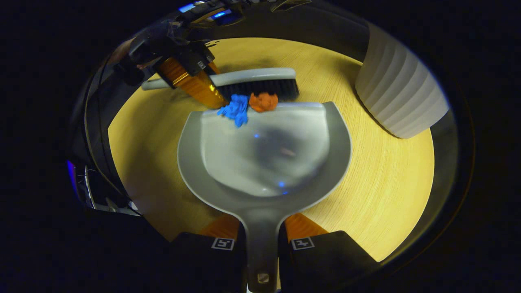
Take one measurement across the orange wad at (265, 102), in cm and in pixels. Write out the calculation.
Real span: about 3.8 cm
Edges: (248, 102), (278, 102)
Apparent span = 278 - 248 = 30 px
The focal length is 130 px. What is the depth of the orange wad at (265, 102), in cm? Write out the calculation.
Distance from the camera = focal length * real span / apparent span = 130 * 3.8 / 30 = 16.5 cm
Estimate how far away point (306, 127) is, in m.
0.162
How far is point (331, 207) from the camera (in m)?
0.128
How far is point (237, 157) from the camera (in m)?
0.162
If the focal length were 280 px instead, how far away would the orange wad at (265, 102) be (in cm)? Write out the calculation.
Distance from the camera = focal length * real span / apparent span = 280 * 3.8 / 30 = 35.5 cm
